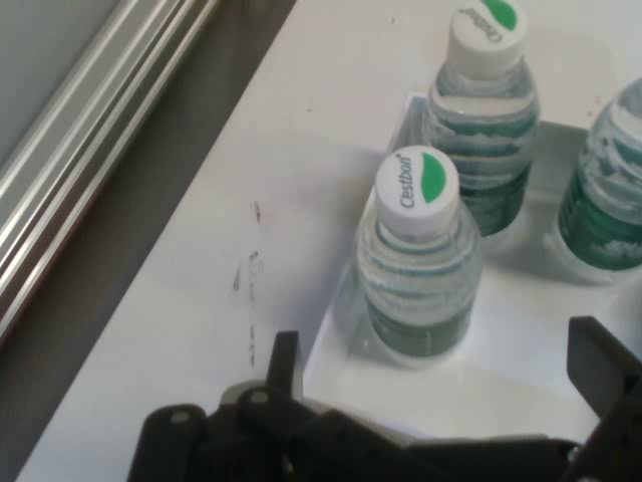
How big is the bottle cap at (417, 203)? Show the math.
Physical size ≈ 3.5 cm
Endpoints: (417, 146), (417, 236)
Size in the image = 236 - 146 = 90 px
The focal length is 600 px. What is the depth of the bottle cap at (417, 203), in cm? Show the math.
Distance from the camera = focal length × physical size / size in the image = 600 × 3.5 / 90 = 23.3 cm
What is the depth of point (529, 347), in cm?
37.9
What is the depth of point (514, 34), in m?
0.252
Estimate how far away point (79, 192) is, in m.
0.561
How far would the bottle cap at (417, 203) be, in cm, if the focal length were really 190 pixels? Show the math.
Distance from the camera = focal length × physical size / size in the image = 190 × 3.5 / 90 = 7.4 cm
